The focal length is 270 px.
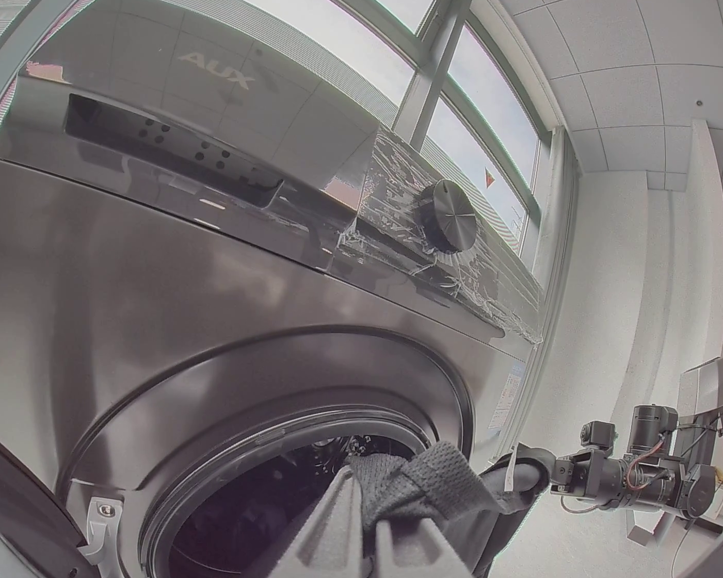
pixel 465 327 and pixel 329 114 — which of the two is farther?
pixel 465 327

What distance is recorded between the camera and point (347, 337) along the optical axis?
18.3 centimetres

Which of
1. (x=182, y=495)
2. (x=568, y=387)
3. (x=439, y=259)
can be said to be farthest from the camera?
(x=568, y=387)

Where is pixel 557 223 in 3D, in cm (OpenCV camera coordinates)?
(147.1, -53.5, 174.1)

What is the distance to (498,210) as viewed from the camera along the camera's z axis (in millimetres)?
1715

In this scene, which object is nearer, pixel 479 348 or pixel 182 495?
pixel 182 495

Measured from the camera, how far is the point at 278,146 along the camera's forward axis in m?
0.13

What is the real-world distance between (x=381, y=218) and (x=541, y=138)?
8.774ft

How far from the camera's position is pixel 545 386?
1928 mm

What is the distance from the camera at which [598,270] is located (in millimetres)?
1826

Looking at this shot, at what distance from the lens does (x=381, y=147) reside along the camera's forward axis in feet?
0.58

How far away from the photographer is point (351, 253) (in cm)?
16.9

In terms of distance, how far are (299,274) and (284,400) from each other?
8.6 centimetres

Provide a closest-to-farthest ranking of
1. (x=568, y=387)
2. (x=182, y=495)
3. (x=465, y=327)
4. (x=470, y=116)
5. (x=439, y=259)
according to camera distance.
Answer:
(x=182, y=495)
(x=439, y=259)
(x=465, y=327)
(x=470, y=116)
(x=568, y=387)

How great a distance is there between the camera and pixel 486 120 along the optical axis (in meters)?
1.47

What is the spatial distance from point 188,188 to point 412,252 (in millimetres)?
145

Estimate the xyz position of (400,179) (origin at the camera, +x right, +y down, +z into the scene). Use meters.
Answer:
(0.028, -0.079, 0.186)

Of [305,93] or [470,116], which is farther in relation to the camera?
[470,116]

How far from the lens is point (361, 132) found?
0.548 ft

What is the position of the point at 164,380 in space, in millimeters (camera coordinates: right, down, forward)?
(-107, 47, 119)

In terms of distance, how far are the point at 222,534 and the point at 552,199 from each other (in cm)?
247.7

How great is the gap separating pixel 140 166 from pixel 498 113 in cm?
209.5

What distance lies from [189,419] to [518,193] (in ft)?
7.35
